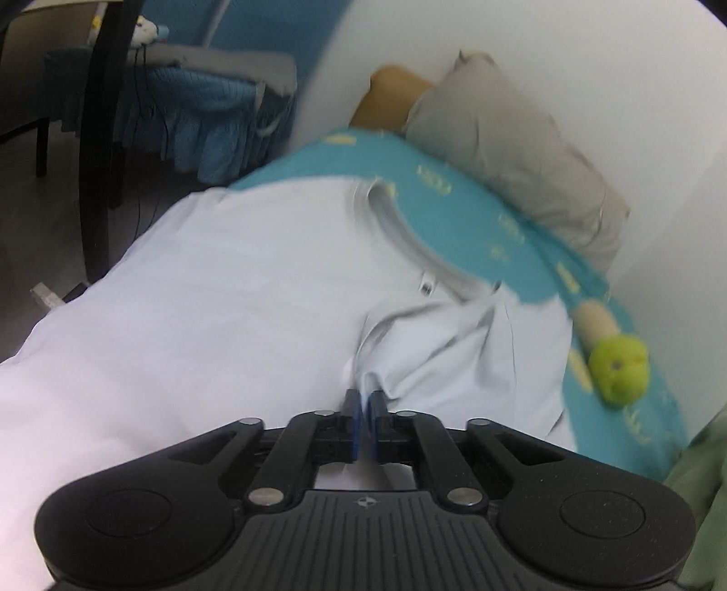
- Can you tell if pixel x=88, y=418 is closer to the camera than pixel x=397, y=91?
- yes
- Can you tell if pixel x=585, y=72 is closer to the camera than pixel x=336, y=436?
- no
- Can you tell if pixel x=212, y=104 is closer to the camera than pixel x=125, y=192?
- yes
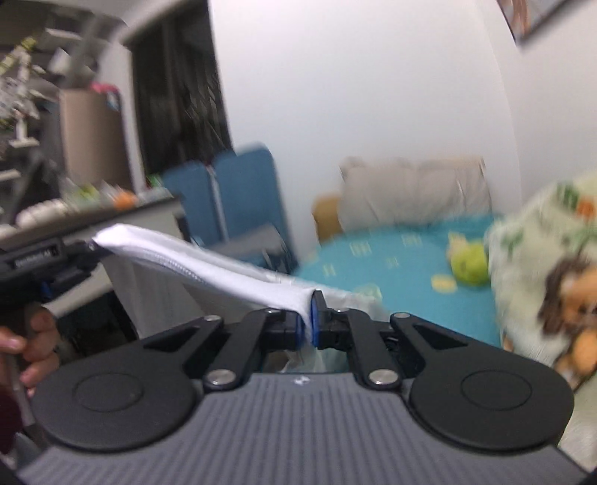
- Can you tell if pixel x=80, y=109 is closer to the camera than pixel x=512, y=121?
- no
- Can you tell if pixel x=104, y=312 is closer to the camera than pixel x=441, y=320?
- no
